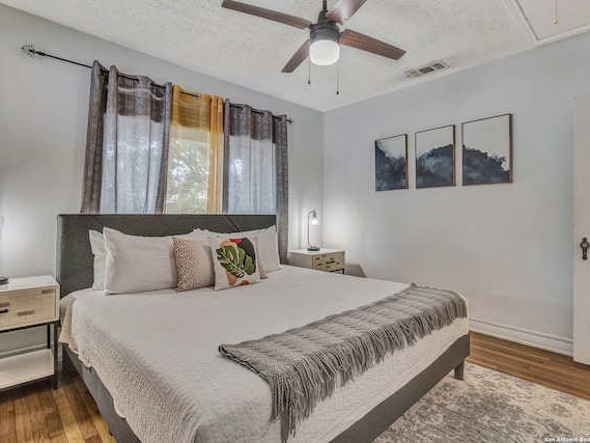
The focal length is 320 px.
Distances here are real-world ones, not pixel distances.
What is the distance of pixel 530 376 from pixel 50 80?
4291mm

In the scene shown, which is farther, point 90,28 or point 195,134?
point 195,134

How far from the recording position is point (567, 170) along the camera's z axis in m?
2.63

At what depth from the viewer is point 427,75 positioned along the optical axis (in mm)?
3371

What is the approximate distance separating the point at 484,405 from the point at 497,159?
2.16m

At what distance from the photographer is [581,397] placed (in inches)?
79.7

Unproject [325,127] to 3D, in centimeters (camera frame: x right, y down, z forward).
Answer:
(45, -140, 472)

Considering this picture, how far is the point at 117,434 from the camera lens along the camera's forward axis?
1.41 meters

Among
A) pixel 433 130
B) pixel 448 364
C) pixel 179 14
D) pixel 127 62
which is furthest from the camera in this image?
pixel 433 130

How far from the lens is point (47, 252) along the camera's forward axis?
99.8 inches

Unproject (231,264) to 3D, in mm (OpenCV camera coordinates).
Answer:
(-485, 327, 2466)

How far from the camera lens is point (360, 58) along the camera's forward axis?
3025mm

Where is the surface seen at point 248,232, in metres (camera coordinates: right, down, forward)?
(-0.46, 0.11, 3.20)

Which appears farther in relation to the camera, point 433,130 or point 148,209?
point 433,130

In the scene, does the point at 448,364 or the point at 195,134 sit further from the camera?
the point at 195,134

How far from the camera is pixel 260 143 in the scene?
379 centimetres

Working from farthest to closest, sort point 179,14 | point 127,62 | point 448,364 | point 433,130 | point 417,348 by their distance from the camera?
point 433,130, point 127,62, point 179,14, point 448,364, point 417,348

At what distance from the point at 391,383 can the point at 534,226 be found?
224 cm

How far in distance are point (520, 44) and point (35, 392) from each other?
15.1 feet

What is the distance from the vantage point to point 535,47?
2.79 m

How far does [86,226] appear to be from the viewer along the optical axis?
2526 millimetres

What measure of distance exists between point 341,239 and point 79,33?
352 cm

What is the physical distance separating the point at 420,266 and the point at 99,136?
342 cm
